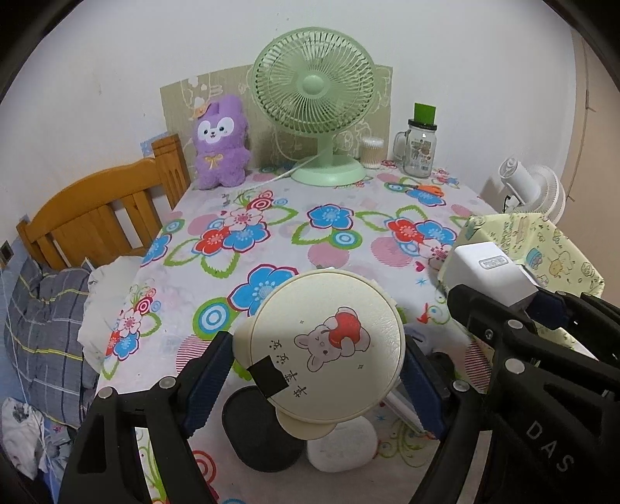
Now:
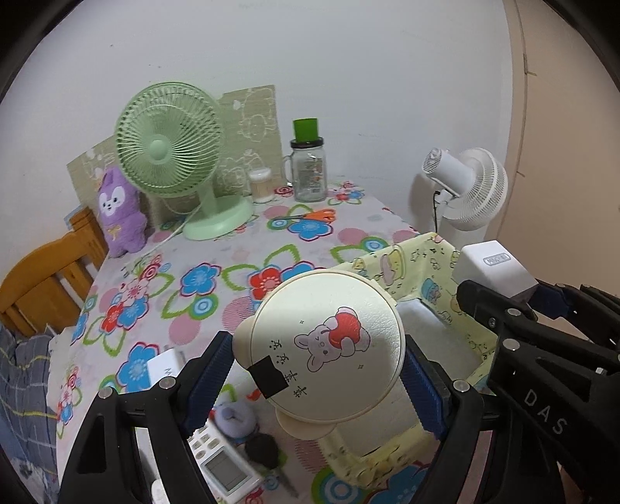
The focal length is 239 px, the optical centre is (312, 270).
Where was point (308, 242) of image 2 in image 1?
[429, 207]
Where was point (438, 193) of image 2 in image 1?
[508, 197]
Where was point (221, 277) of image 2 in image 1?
[357, 218]
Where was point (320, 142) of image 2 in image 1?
[434, 127]
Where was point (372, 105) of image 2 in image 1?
[466, 108]
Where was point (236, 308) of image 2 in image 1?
[383, 245]
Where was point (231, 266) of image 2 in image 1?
[363, 211]
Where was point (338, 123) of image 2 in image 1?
[438, 116]
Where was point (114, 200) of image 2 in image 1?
[221, 129]
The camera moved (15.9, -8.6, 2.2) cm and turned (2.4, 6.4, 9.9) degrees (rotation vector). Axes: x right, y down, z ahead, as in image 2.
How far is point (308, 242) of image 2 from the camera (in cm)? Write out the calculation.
In image 1: (429, 207)
Lens distortion: too large to triangulate
Depth: about 40.8 cm
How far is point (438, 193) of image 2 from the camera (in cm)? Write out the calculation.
In image 1: (508, 197)
Lens distortion: too large to triangulate
Depth: about 62.7 cm
